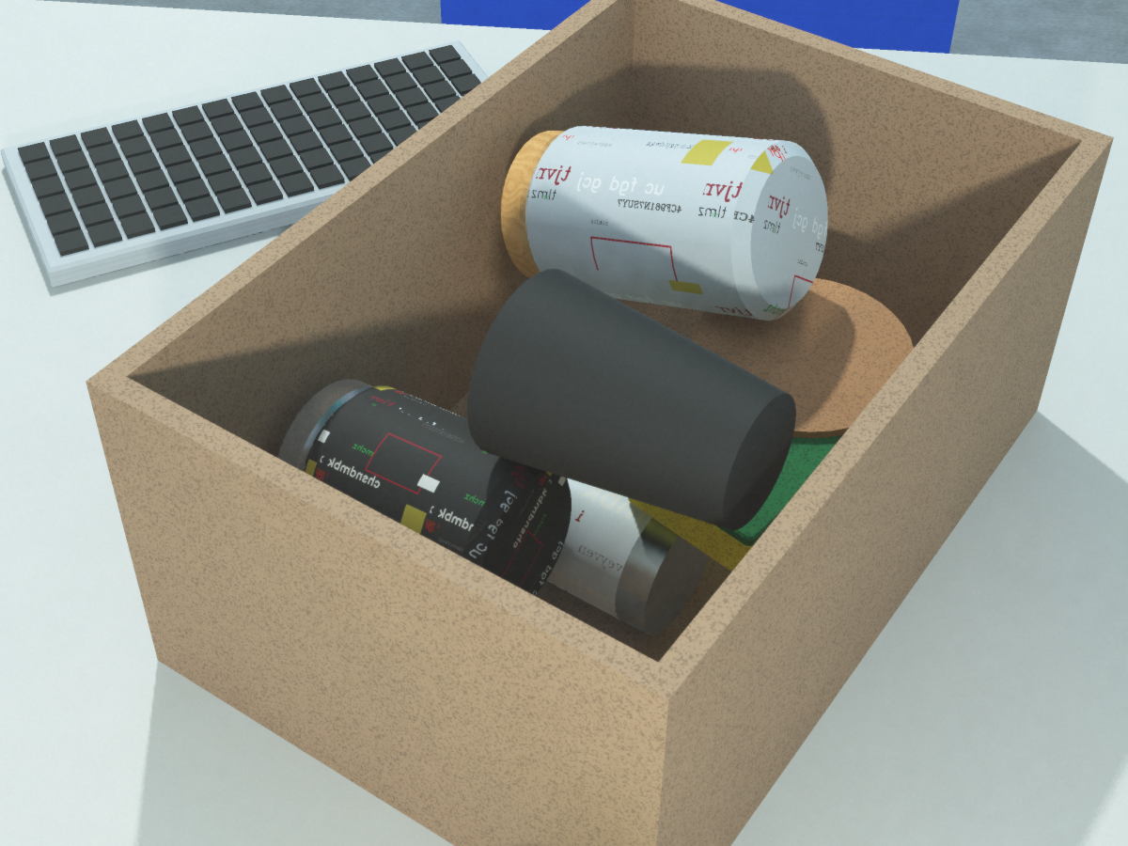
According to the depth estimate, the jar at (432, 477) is 68.6 centimetres from the camera.
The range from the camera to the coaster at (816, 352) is 75.4 centimetres.
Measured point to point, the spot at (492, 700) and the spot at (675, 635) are 18.1 centimetres apart.
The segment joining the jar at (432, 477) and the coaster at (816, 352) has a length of 18.8 centimetres.
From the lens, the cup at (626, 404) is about 62.2 centimetres away.
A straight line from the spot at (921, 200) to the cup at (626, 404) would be 27.5 centimetres long.
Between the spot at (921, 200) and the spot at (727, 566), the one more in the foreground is the spot at (727, 566).
